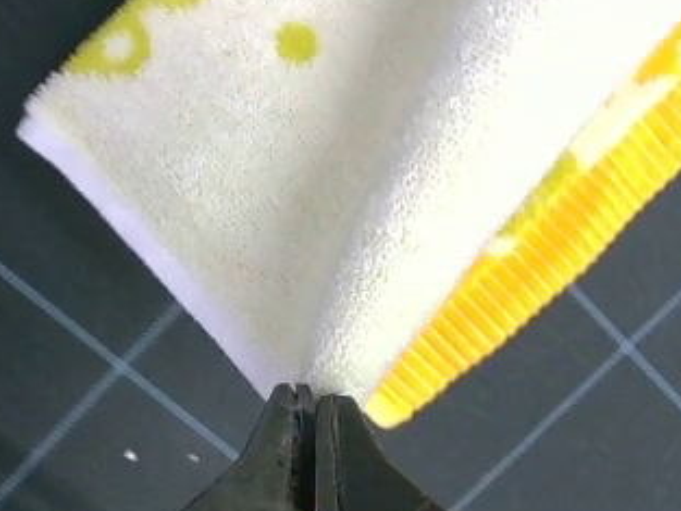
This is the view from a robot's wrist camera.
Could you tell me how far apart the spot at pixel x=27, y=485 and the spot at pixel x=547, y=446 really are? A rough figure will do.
approximately 16cm
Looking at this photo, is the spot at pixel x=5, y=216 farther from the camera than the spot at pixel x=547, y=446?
no
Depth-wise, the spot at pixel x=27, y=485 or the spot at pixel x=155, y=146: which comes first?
the spot at pixel x=155, y=146
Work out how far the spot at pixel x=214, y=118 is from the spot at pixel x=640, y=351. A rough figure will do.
approximately 15cm
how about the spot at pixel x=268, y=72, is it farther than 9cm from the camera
yes
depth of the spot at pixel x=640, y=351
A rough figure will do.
approximately 26cm
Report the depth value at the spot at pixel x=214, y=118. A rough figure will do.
approximately 20cm
